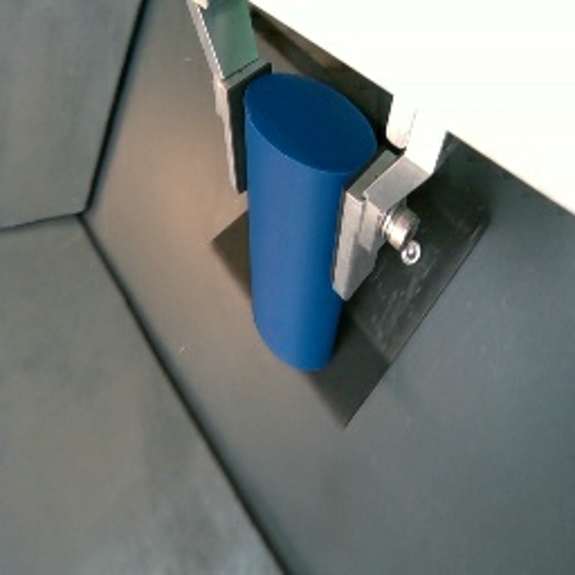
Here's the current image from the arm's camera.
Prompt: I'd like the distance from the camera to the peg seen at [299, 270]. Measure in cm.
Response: Approx. 14.1 centimetres

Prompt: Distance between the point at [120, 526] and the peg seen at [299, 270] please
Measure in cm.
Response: Approx. 23.3 centimetres

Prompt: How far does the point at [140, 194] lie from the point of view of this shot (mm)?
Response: Approx. 318 millimetres

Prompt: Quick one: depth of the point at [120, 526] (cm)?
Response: Approx. 26.8 centimetres

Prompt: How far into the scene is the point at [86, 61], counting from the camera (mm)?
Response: Approx. 300 millimetres

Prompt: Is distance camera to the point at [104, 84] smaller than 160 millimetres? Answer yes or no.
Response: No

